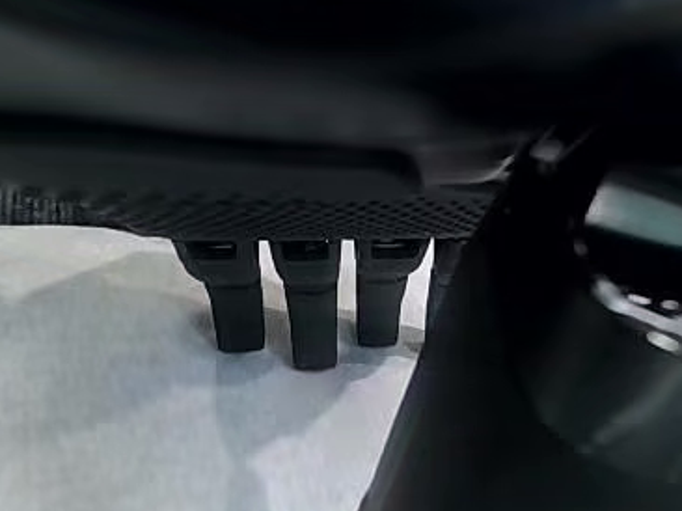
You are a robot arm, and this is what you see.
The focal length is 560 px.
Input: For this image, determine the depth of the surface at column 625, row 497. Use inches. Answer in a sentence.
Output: The estimated depth of the surface at column 625, row 497 from the camera is 2.5 inches.
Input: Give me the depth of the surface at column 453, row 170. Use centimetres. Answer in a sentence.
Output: In this image, the depth of the surface at column 453, row 170 is roughly 7.4 centimetres.
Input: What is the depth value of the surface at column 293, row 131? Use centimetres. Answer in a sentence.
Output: The z-distance from the camera to the surface at column 293, row 131 is 6.8 centimetres.
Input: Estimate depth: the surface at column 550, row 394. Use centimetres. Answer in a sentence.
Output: From the lens, the surface at column 550, row 394 is about 6.4 centimetres away.
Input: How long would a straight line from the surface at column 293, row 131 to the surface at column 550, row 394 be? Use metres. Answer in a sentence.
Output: The estimated distance from the surface at column 550, row 394 to the surface at column 293, row 131 is 0.043 metres.
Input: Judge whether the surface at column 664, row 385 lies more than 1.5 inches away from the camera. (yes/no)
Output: Yes
